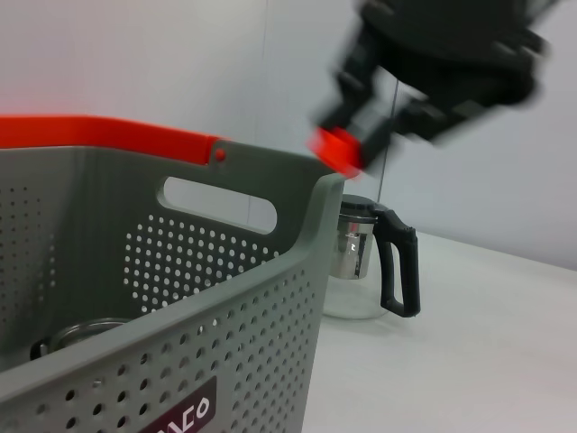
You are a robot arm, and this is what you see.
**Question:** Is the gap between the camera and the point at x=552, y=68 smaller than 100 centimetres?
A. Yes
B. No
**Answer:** A. Yes

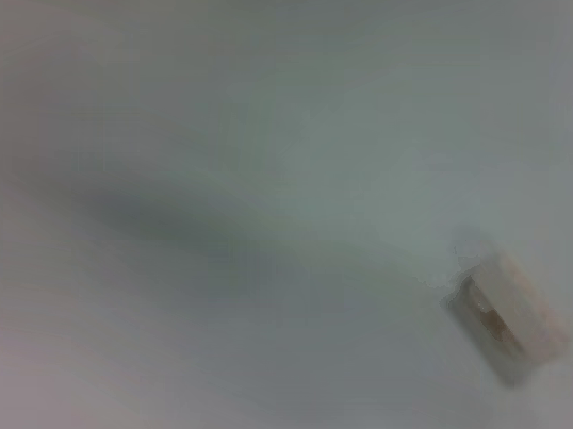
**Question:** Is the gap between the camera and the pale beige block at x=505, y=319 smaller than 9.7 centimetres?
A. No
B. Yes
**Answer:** A. No

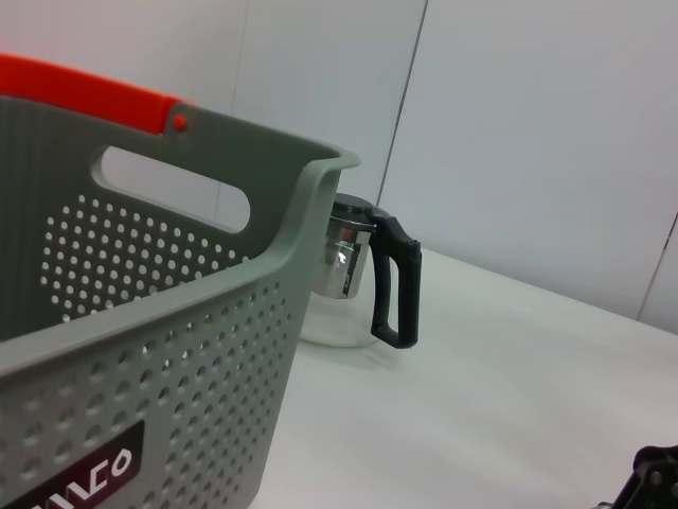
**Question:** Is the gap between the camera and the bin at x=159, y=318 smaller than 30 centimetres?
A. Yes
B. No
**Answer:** A. Yes

